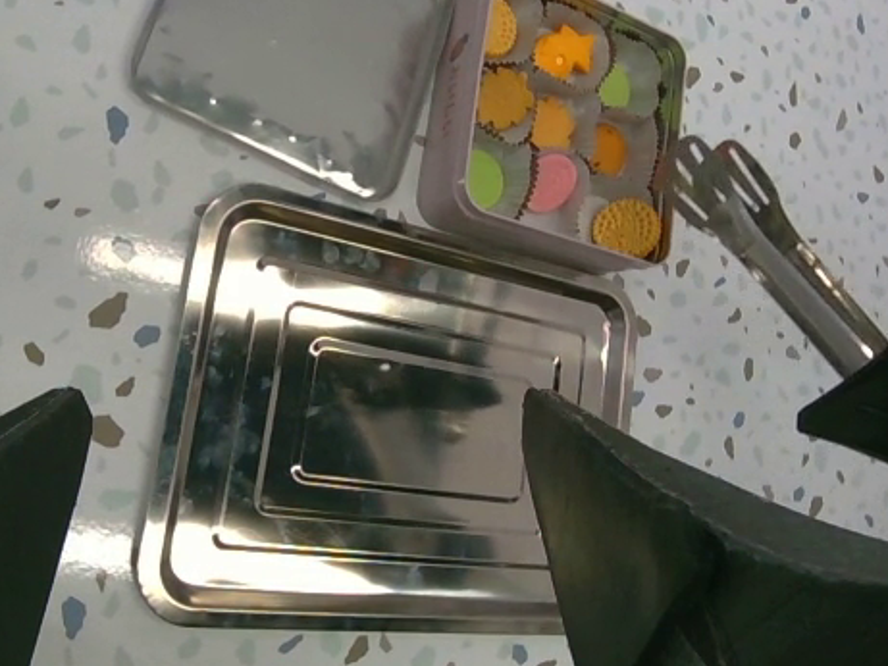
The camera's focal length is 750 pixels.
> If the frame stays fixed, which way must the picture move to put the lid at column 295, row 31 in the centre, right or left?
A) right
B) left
A
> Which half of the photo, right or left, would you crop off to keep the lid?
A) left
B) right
B
